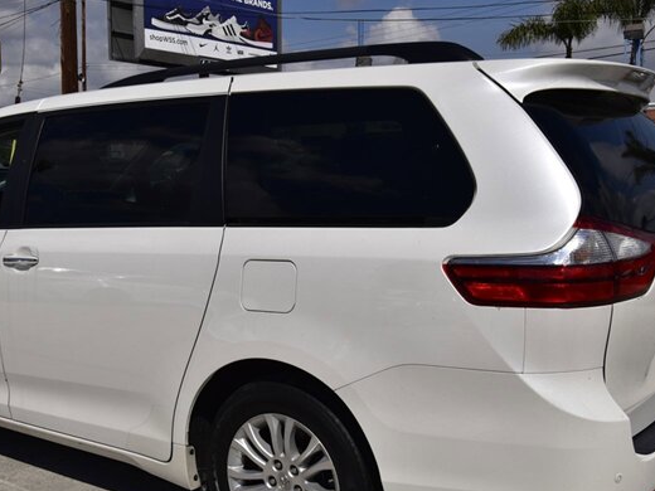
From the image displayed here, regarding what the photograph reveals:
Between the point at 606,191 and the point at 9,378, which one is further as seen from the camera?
the point at 9,378

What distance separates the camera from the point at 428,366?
8.35 ft

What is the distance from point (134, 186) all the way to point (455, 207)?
4.75ft

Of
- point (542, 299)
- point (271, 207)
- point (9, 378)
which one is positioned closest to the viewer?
point (542, 299)

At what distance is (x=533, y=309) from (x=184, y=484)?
162 centimetres

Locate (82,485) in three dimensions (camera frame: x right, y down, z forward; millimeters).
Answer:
(-1218, 1194, 3871)

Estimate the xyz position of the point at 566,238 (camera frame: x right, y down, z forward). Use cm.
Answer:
(72, -2, 248)

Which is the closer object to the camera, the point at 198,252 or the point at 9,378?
the point at 198,252

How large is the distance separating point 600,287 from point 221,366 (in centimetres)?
135

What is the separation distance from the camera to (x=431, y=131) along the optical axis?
2737mm

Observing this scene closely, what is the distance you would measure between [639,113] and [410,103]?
1135 millimetres

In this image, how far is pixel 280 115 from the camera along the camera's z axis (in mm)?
3077

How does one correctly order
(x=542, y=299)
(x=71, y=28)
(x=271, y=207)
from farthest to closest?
(x=71, y=28)
(x=271, y=207)
(x=542, y=299)

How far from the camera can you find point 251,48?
20750 millimetres

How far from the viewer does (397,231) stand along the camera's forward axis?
2667 mm

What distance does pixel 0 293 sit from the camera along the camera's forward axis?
12.0 ft

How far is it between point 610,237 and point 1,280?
2.63 meters

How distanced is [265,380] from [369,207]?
2.45 feet

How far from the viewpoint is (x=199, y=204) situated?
3136 mm

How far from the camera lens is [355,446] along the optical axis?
2725 millimetres

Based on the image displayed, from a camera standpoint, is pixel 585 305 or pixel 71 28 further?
pixel 71 28

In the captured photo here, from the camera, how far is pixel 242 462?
3040 millimetres

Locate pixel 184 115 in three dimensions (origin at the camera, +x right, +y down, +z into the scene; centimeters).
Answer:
(-60, -54, 333)
